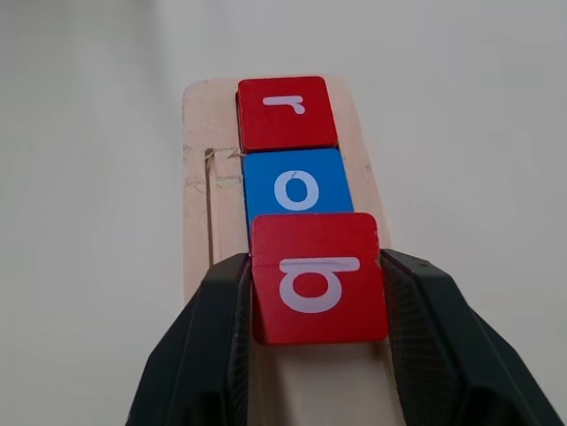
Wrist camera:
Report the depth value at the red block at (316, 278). Roughly 0.097m
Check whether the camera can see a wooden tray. Yes
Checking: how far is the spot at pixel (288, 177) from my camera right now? Roughly 0.127m
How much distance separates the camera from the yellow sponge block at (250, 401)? There isn't a yellow sponge block in this view.
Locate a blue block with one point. (298, 189)
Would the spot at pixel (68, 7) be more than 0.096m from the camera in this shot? Yes
